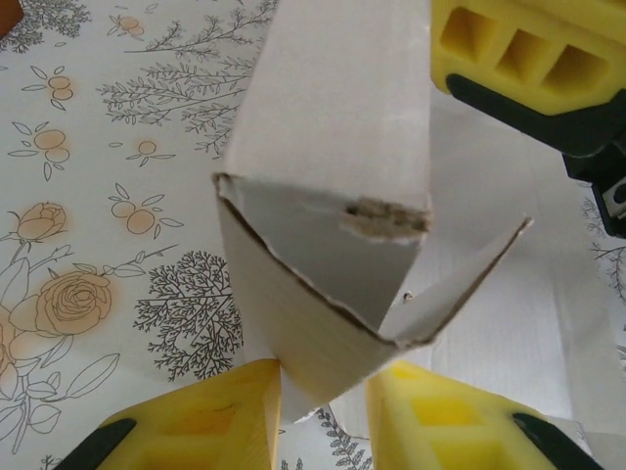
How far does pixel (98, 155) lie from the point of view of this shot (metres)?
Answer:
0.183
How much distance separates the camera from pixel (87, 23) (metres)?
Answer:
0.219
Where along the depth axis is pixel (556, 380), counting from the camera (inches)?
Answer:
7.6
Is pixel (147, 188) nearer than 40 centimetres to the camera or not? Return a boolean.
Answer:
True
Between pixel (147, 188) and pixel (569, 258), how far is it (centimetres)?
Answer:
24.8
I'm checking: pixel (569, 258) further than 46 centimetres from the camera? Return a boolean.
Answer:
False
